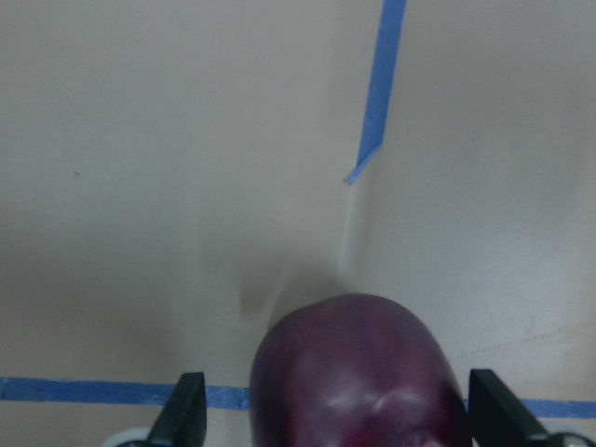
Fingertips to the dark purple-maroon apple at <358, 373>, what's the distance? 2.4 cm.
